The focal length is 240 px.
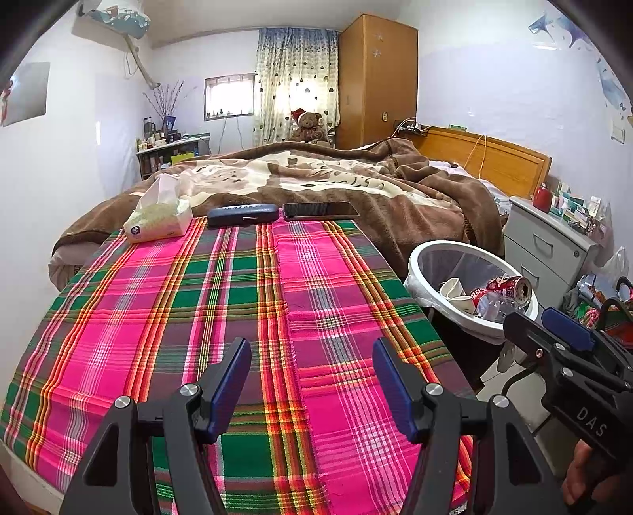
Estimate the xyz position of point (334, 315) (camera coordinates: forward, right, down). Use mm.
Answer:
(263, 22, 41)

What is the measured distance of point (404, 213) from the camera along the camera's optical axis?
2.426 feet

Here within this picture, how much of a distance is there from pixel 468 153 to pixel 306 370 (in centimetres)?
165.6

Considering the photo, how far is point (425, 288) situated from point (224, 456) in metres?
0.291

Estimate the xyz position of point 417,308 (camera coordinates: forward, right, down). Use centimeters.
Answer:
(27.5, 12.5, 3.7)

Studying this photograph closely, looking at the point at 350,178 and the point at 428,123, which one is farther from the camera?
the point at 428,123

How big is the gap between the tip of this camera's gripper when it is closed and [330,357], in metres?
0.097

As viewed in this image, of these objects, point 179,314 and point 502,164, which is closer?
point 179,314

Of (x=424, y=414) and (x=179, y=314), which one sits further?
(x=179, y=314)

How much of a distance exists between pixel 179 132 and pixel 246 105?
0.803m

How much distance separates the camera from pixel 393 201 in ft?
2.484

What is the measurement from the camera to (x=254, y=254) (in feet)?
1.213

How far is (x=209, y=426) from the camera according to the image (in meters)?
0.060

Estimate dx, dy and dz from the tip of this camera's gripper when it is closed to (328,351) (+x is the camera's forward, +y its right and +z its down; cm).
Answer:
(9.3, 1.4, 3.5)

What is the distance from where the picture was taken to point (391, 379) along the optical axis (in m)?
0.088

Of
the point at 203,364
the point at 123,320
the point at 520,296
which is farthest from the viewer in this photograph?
the point at 520,296

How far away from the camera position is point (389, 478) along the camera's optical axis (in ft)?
0.400

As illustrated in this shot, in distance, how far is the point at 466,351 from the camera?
0.278 m

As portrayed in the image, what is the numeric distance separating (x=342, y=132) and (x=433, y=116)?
1.016 m

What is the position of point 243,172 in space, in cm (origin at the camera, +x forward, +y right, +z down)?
(110.9, -35.3, -52.9)

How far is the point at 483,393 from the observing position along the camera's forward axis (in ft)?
2.077

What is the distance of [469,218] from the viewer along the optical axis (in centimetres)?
73.9

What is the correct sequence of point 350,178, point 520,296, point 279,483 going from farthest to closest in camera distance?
point 350,178 > point 520,296 > point 279,483

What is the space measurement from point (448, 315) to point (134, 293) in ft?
1.384

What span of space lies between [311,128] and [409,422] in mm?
2753

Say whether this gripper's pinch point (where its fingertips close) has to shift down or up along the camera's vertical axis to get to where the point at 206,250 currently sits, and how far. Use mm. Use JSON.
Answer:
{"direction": "up", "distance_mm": 81}

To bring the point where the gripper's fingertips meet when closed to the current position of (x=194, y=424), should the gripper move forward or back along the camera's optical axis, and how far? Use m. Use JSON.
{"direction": "back", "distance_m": 0.072}
